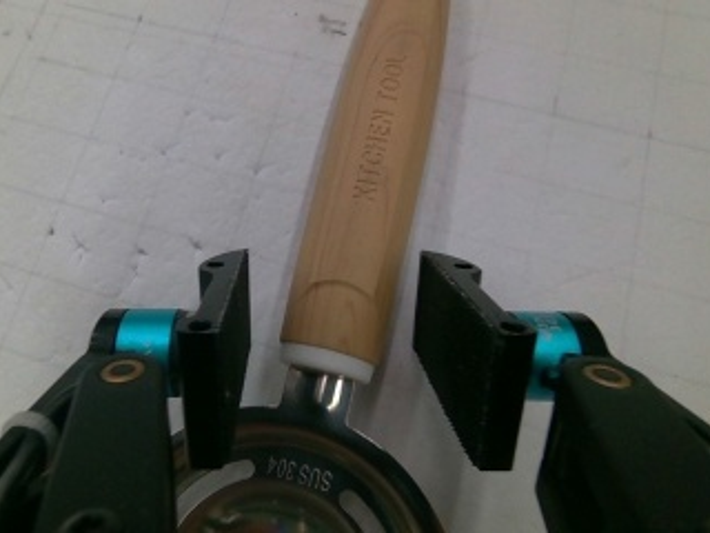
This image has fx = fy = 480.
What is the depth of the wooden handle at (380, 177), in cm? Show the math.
Physical size ≈ 2.2 cm
Edges: (321, 165), (419, 185)
Size in the image = √((419 − 321)² + (185 − 165)²) = 100 px
Distance from the camera = focal length × physical size ÷ size in the image = 480 × 2.2 ÷ 100 = 10.6 cm
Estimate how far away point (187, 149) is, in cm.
12.9
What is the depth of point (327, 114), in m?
0.130
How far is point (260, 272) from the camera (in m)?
0.119
